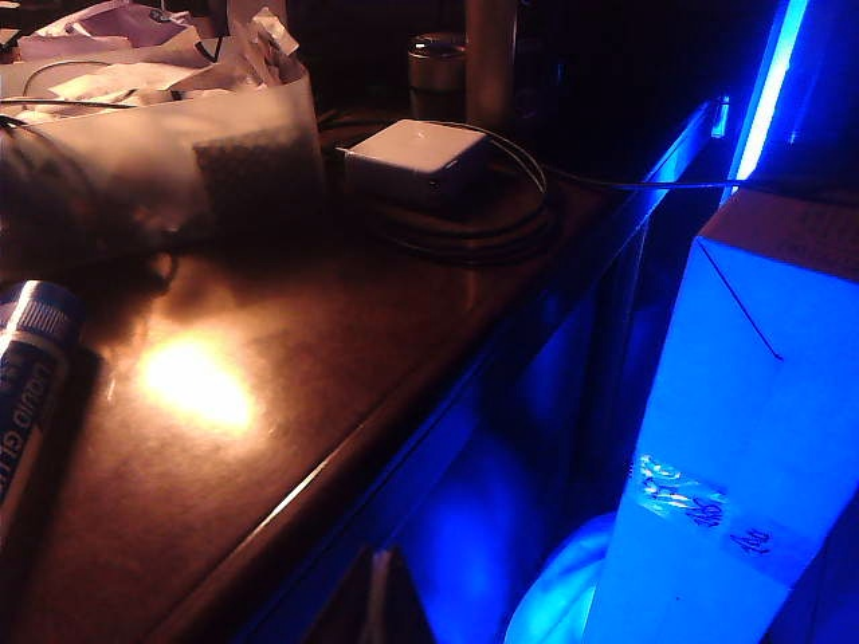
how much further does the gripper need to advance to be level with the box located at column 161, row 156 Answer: It's 11.1 inches.
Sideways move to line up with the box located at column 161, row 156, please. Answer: 6.1 inches to the left, roughly.
